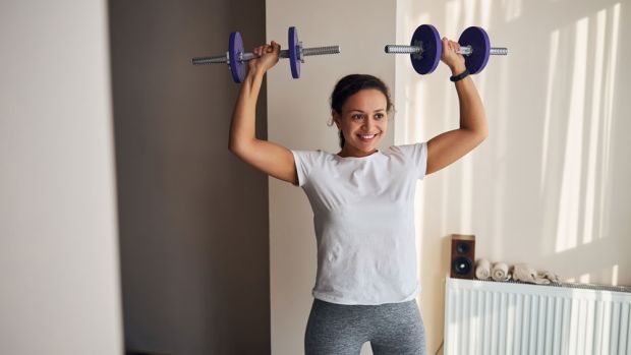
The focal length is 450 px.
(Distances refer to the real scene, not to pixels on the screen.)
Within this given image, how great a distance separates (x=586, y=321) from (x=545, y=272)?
209 mm

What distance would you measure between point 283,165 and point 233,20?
3.05 feet

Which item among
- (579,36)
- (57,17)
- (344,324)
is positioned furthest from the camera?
(579,36)

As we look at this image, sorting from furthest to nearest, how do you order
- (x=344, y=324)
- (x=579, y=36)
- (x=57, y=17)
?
(x=579, y=36), (x=344, y=324), (x=57, y=17)

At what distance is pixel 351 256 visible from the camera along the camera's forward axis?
1.01m

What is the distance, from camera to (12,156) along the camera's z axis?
0.60 m

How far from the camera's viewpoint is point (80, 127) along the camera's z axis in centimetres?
67

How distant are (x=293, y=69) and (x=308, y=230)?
63cm

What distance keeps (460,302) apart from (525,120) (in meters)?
0.72

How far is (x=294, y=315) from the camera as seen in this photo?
1.50m

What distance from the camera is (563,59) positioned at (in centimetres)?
162

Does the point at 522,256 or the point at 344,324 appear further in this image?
the point at 522,256

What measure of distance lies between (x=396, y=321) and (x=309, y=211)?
53 centimetres

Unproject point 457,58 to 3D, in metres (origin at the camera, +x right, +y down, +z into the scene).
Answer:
(0.33, -0.28, 1.05)

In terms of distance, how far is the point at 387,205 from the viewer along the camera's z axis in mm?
1018

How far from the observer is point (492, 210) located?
1743mm

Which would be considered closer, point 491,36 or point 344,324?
point 344,324

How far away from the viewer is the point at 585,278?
5.52ft

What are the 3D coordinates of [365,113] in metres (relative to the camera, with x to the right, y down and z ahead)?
(0.12, -0.15, 1.04)

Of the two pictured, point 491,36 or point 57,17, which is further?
point 491,36

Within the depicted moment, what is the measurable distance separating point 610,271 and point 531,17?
0.97 m

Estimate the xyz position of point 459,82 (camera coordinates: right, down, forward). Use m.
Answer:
(0.34, -0.22, 1.07)

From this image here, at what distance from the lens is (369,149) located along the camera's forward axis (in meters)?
1.07
